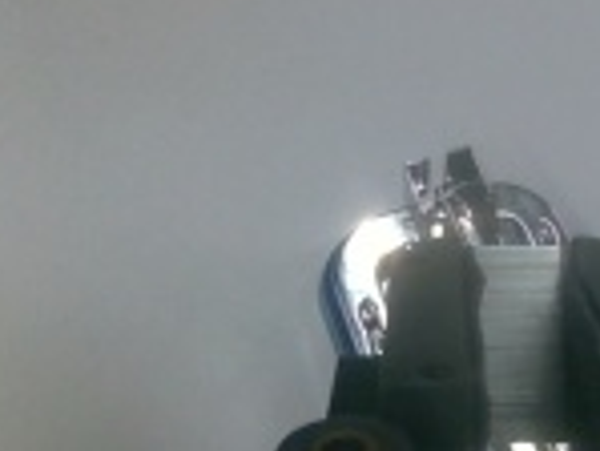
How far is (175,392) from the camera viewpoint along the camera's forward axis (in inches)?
7.83

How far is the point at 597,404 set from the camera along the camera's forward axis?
83 millimetres

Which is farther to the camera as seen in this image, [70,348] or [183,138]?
[183,138]

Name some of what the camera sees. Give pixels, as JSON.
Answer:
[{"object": "open stapler", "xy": [444, 223]}]

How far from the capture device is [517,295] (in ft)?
0.339

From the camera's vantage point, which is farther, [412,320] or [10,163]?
[10,163]

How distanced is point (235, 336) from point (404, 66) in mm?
87

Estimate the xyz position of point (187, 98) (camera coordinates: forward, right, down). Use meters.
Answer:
(0.239, -0.028, -0.033)

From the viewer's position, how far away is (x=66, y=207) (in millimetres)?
226

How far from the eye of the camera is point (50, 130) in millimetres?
239

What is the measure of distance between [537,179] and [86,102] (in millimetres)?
120

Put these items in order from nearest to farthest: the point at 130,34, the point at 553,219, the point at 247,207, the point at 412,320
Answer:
the point at 412,320 → the point at 553,219 → the point at 247,207 → the point at 130,34

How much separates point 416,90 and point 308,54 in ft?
0.105

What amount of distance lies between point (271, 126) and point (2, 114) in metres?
0.071

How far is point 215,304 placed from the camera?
208mm

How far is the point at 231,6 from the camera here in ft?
0.831

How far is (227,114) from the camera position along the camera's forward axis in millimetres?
235

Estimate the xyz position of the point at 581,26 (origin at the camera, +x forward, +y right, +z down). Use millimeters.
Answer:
(236, 78, -56)
